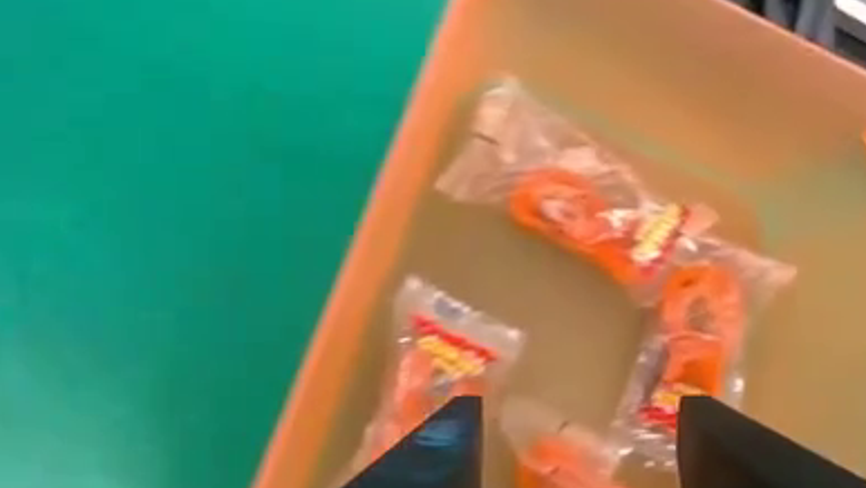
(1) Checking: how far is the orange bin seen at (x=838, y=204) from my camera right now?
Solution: Approximately 21.0 cm.
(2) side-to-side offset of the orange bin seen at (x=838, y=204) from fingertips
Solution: That's 7.8 cm to the right.
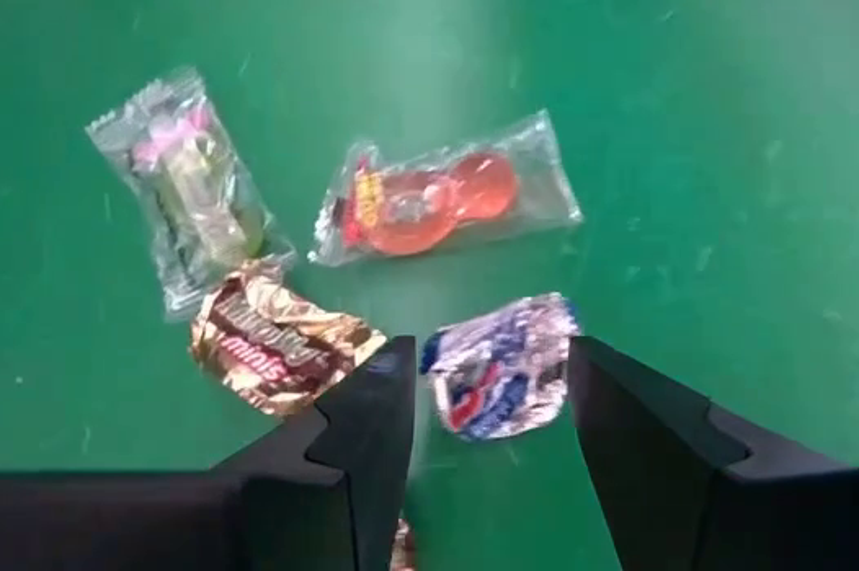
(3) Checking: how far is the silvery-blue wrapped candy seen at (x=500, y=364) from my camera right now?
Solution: Approximately 12.7 cm.
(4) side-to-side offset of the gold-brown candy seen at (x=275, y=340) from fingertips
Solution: That's 5.5 cm to the left.
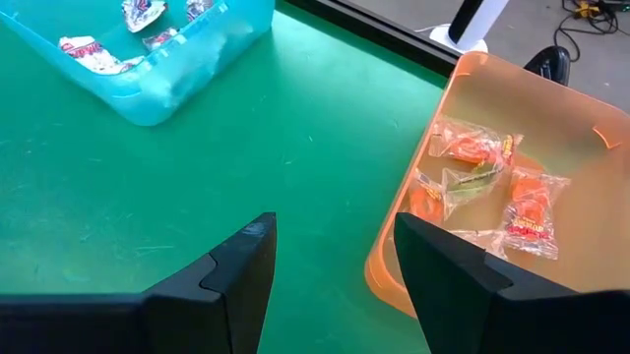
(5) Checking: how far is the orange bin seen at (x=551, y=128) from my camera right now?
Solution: Approximately 24.8 cm.
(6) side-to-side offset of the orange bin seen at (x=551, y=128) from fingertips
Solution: That's 17.4 cm to the right.
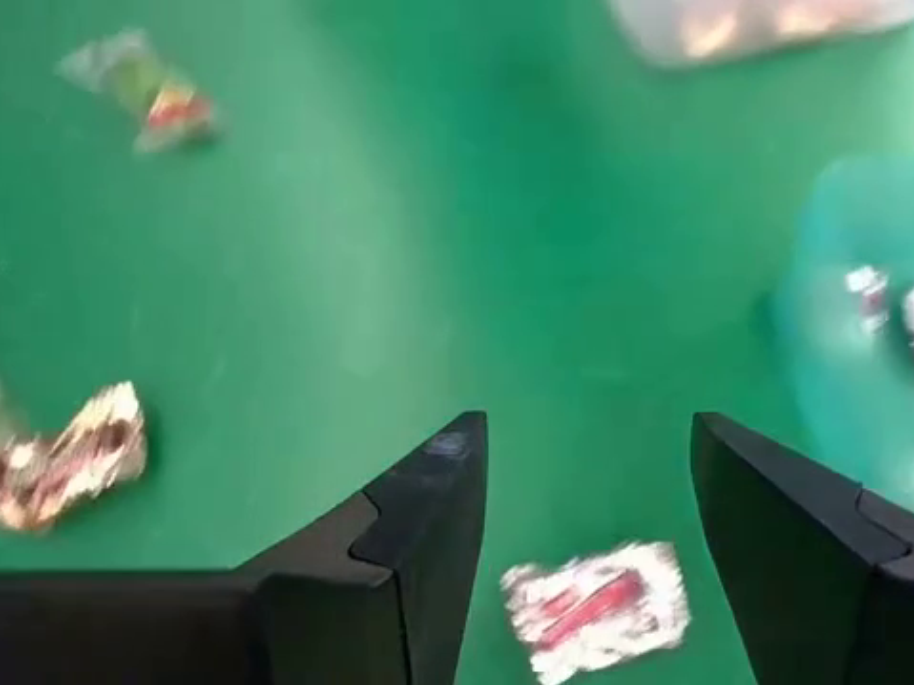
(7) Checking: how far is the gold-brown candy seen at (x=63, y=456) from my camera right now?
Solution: Approximately 20.1 cm.
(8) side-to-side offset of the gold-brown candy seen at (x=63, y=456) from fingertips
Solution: That's 16.8 cm to the left.
